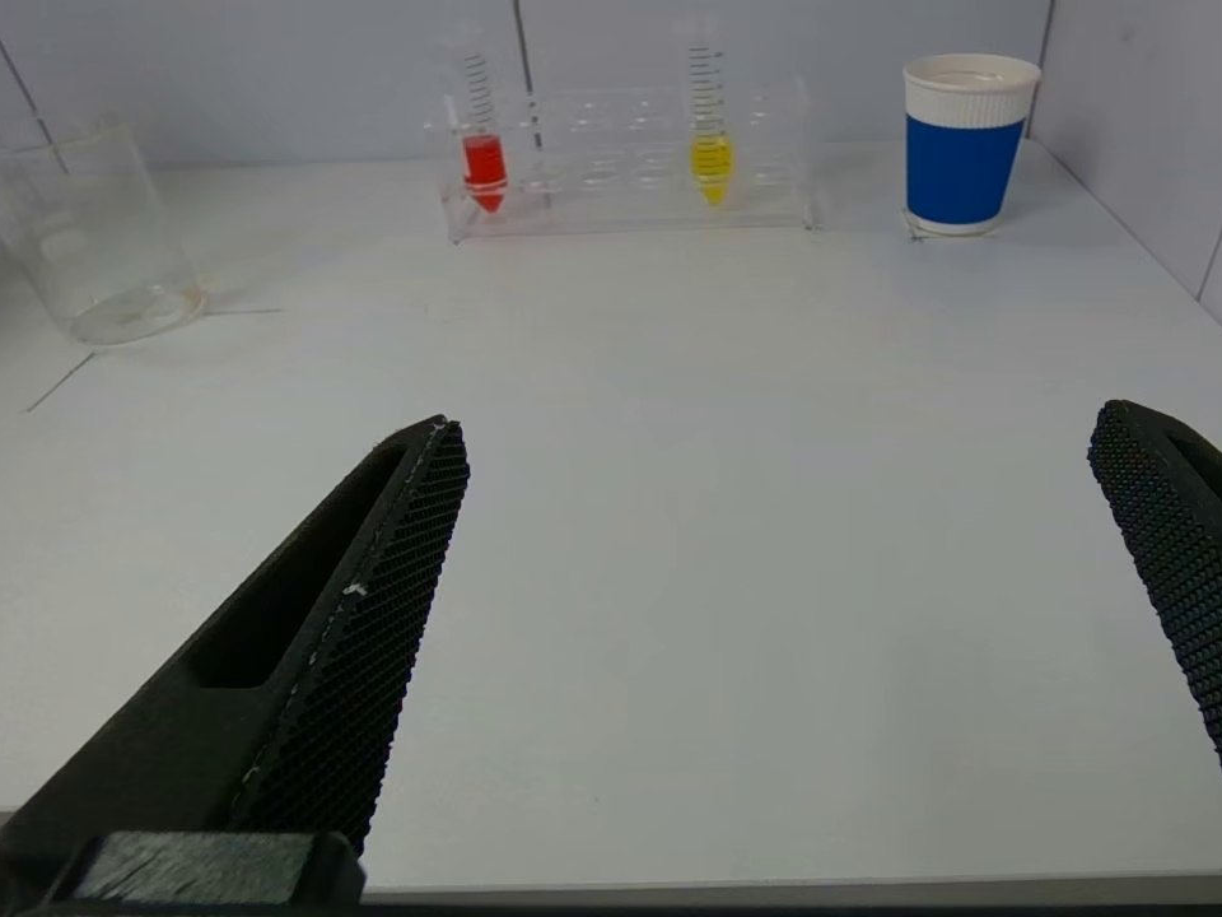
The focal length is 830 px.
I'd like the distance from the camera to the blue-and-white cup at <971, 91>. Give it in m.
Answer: 0.454 metres
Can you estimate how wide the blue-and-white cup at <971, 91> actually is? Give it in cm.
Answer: 6.4 centimetres
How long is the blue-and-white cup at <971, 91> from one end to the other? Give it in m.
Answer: 0.111 metres
